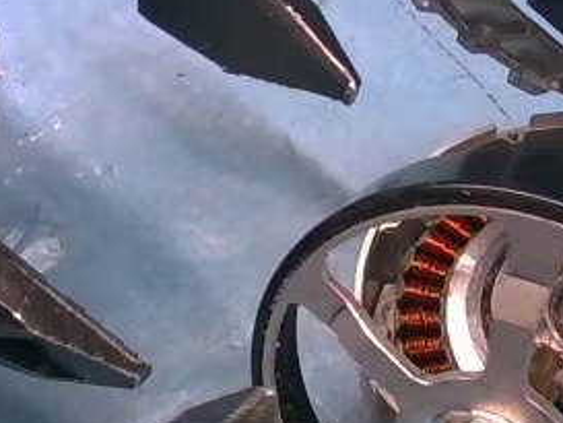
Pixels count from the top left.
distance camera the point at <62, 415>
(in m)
0.19 metres
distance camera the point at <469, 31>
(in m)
0.14 metres
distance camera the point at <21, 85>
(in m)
0.25 metres
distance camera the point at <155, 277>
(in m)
0.20 metres
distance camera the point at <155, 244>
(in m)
0.21 metres
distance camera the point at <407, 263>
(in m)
0.14 metres
